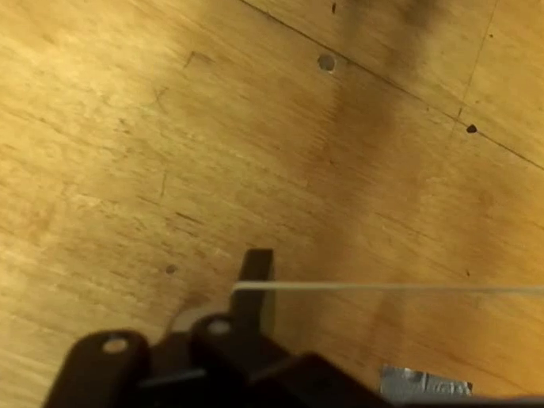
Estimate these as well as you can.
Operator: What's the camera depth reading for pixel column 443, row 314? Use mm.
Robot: 284 mm
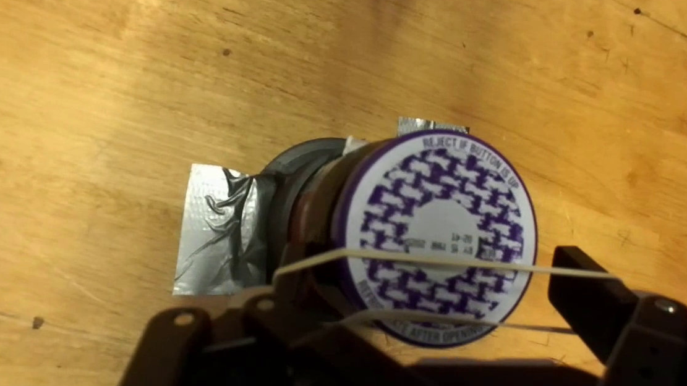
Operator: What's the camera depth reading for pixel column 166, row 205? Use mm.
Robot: 240 mm
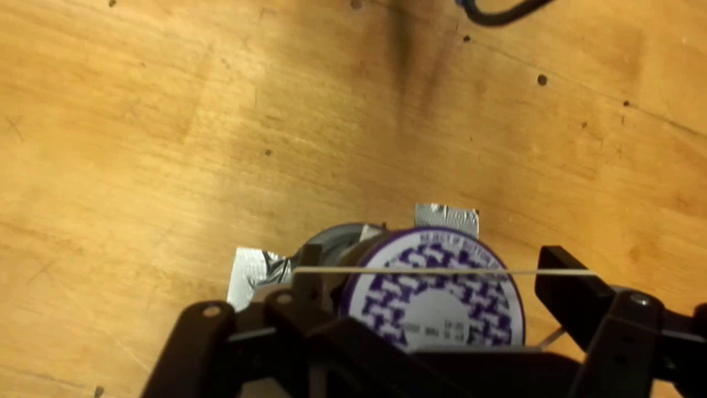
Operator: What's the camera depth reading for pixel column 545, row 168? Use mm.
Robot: 310 mm
